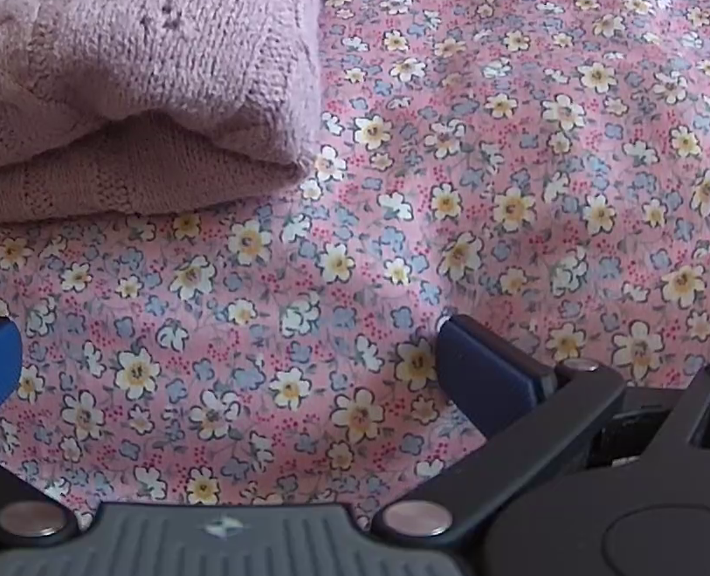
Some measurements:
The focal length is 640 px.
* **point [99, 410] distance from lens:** 0.150 metres.
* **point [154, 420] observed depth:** 0.149 metres.
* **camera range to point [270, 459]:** 0.146 metres.
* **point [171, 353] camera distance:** 0.155 metres.
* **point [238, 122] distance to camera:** 0.141 metres.
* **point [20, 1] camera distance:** 0.137 metres.
